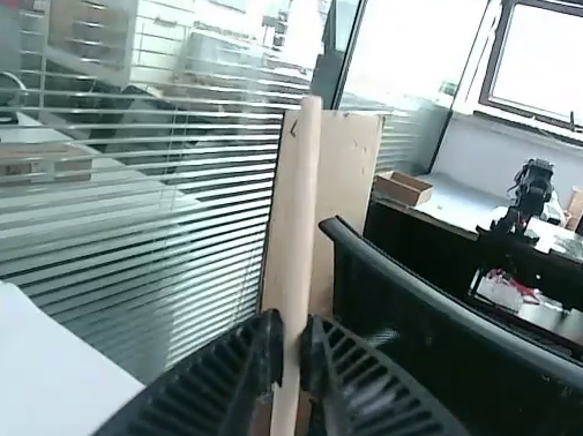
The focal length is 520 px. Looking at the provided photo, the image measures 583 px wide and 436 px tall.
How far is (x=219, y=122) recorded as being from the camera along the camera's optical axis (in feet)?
3.347

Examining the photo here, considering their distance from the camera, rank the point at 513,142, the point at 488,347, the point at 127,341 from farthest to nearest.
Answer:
1. the point at 513,142
2. the point at 127,341
3. the point at 488,347

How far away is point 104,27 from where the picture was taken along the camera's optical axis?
77.1 cm

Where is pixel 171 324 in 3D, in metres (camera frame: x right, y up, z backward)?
(-0.254, -0.227, -1.109)

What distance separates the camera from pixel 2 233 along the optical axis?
2.475ft

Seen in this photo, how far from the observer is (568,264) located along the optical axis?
1106mm

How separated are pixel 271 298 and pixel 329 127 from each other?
1.376ft

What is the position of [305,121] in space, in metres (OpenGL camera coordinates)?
(0.004, 0.024, -0.133)

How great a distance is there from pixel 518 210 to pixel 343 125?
450 mm

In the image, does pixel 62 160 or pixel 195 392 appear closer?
pixel 195 392

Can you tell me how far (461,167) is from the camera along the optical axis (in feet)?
6.967

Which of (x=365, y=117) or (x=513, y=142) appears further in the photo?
(x=513, y=142)

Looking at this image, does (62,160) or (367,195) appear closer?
(62,160)

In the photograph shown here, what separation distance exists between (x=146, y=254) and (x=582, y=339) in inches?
40.85

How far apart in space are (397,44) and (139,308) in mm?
986

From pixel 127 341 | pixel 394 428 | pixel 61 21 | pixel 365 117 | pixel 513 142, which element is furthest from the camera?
pixel 513 142

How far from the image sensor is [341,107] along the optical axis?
1338mm

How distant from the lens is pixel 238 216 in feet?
3.807

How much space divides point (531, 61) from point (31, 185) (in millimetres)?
1802

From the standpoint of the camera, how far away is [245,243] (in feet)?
3.971

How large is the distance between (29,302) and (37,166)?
207 mm

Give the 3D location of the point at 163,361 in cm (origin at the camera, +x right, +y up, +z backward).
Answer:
(-27.5, -31.0, -112.3)

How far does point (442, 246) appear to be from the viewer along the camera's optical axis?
1615 mm
